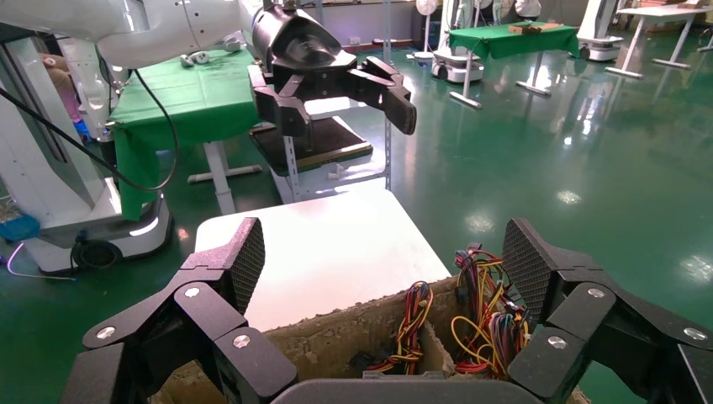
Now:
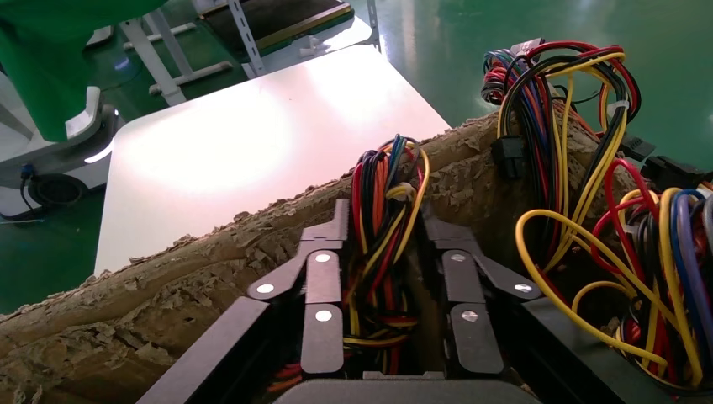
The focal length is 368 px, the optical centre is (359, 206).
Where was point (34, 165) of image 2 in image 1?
[87, 231]
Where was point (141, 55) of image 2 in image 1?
[210, 163]
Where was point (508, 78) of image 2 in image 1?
[463, 263]
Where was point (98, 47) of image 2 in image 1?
hidden
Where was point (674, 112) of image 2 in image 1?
[621, 263]
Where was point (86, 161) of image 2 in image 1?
[130, 233]
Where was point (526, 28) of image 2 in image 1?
[510, 174]
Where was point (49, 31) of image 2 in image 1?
[155, 142]
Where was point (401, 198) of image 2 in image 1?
[422, 305]
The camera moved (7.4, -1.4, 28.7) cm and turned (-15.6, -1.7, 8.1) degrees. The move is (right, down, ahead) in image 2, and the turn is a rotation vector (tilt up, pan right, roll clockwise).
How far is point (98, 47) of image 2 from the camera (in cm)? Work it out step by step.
Same point in image 1: hidden, so can't triangulate
Estimated depth ≈ 277.1 cm
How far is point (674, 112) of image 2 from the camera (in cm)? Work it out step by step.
Same point in image 1: (621, 263)
Lens distortion: small
With the camera's turn undone = (621, 263) rotated by (15.6, 1.7, -8.1) degrees = (639, 123)
Parallax in x = 639 - 674 = -35 px
Pixels from centre = 639 - 359 = 280 px
Depth = (focal length · move right - pixels from centre · move ahead) / parallax = (368 · 7.4 - 280 · 28.7) / (-35) = (2723.2 - 8036) / (-35) = -5312.8 / (-35) = 151.8 cm
